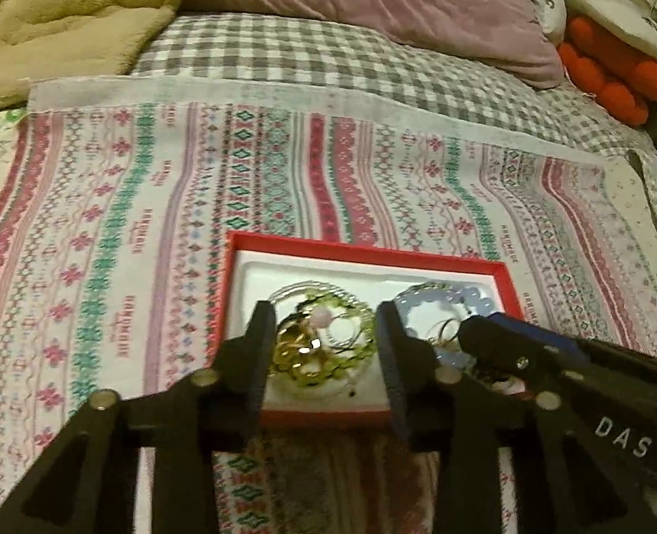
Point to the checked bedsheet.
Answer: [316, 47]
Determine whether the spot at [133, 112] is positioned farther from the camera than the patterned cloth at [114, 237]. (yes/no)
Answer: Yes.
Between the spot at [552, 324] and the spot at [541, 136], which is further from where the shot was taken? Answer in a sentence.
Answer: The spot at [541, 136] is the more distant one.
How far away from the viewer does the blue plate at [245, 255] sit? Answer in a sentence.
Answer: I don't see the blue plate anywhere in the frame.
